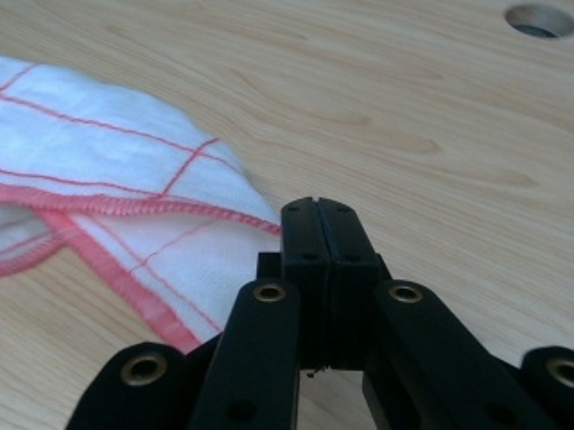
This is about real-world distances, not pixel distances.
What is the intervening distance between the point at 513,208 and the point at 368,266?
0.488 feet

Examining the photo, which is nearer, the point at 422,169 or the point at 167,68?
the point at 422,169

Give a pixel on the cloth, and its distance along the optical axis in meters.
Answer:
(76, 180), 0.161 meters

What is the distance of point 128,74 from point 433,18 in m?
0.226

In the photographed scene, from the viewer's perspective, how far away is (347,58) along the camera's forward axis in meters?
0.266

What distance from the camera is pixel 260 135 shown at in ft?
0.732

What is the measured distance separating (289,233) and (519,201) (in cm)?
15.6

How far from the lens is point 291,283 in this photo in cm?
7.6

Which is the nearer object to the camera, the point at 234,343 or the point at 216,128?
the point at 234,343

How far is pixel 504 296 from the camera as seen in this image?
6.56 inches

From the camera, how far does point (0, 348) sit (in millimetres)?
153

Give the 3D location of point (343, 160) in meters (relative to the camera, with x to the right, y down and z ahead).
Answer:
(0.030, -0.029, 0.211)

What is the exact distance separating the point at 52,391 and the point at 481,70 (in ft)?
0.959

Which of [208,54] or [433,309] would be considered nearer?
[433,309]

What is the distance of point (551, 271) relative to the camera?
0.173 metres

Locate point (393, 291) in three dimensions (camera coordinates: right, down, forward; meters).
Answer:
(0.020, 0.015, 0.075)

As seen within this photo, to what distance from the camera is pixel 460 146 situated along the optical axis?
21.8cm

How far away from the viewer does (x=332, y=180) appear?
20.4 cm
